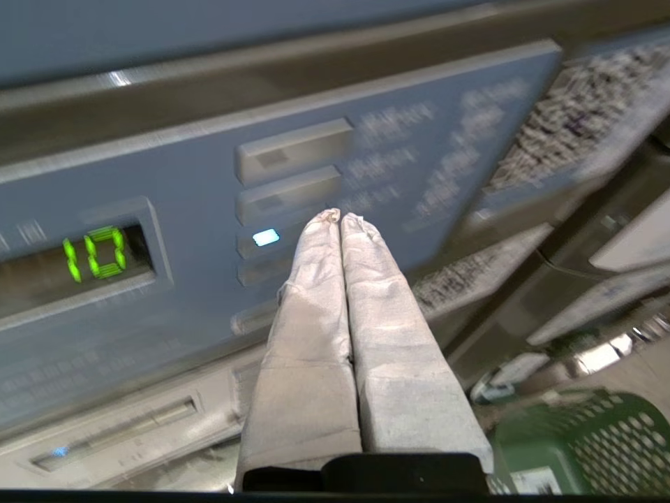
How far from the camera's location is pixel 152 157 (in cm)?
8.9

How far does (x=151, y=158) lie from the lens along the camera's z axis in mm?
89

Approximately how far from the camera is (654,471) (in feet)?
2.96

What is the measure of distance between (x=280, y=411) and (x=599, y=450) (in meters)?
1.13

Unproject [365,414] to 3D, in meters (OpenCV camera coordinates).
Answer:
(0.005, 0.028, 0.079)

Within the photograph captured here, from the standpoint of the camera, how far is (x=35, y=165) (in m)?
0.08

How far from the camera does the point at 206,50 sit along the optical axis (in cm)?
8.7

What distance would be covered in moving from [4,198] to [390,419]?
0.08 meters

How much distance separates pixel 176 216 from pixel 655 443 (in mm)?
1099

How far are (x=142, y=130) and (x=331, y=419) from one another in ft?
0.21

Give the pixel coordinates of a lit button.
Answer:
(266,238)

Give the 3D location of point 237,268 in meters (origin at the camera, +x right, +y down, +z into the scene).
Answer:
(-0.031, 0.005, 0.140)

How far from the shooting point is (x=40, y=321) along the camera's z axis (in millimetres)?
113

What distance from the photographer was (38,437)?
16.2 cm

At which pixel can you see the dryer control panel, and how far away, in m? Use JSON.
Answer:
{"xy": [185, 230], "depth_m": 0.112}

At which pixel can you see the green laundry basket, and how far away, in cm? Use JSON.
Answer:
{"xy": [597, 448], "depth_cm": 98.9}

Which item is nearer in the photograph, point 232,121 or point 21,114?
point 21,114

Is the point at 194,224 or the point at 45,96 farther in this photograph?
the point at 194,224

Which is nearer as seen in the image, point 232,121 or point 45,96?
point 45,96

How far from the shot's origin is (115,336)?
5.33 inches
